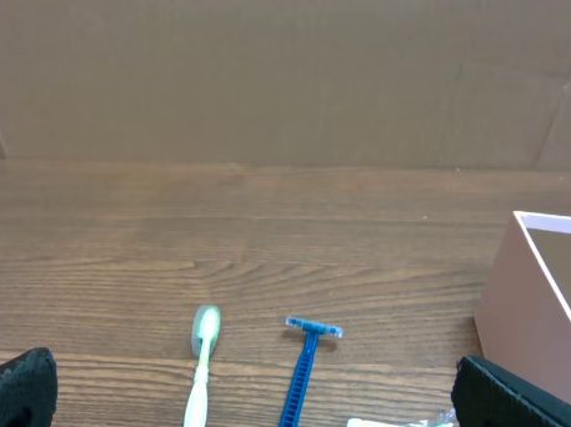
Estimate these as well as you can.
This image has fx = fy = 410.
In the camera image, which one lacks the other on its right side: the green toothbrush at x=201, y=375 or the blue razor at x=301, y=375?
The blue razor.
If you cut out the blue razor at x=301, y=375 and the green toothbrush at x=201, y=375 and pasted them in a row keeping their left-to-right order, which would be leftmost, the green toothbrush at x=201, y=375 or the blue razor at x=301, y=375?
The green toothbrush.
